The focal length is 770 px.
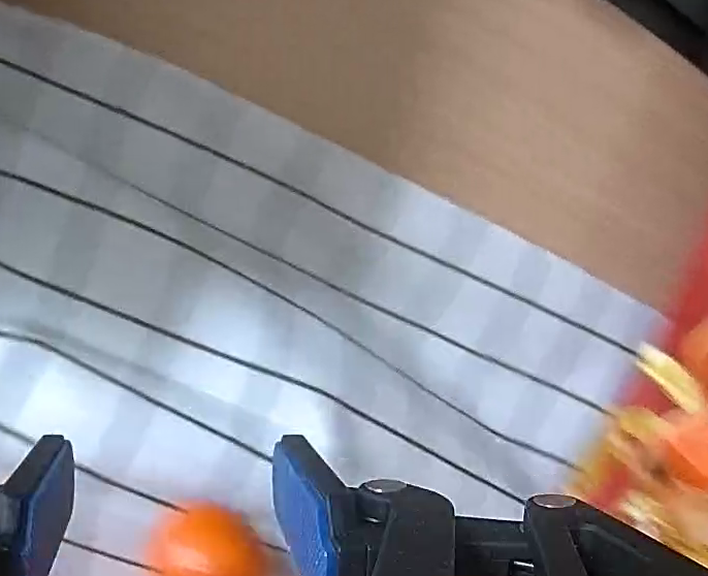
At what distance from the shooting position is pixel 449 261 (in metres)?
0.416

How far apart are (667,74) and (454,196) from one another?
0.155 meters

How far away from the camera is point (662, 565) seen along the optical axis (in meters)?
0.085

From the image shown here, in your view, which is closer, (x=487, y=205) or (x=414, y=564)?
(x=414, y=564)

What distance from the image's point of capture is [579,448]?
47.2 centimetres

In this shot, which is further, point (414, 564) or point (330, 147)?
point (330, 147)

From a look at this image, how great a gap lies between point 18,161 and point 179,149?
0.086 meters

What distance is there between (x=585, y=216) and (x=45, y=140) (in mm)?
295

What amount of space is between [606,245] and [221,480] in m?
0.264

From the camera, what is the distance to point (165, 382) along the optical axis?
0.312 meters

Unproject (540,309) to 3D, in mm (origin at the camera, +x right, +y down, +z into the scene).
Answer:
(109, 12, 438)

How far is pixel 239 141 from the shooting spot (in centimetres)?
37.1

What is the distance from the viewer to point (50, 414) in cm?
27.7

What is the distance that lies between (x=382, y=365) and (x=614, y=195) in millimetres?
175

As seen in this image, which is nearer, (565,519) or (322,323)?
(565,519)

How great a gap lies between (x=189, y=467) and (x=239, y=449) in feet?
0.075

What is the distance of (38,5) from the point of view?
323mm

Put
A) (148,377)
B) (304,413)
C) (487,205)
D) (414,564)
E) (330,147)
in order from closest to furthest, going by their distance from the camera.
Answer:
1. (414,564)
2. (148,377)
3. (304,413)
4. (330,147)
5. (487,205)

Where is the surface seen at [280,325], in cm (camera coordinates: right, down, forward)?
(-3.2, 1.6, 33.8)

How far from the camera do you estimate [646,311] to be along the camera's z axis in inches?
18.09

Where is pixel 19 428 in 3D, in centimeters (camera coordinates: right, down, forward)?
(-12.5, 5.5, 26.9)

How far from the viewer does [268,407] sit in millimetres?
329

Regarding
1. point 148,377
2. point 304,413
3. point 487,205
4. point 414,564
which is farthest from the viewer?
point 487,205
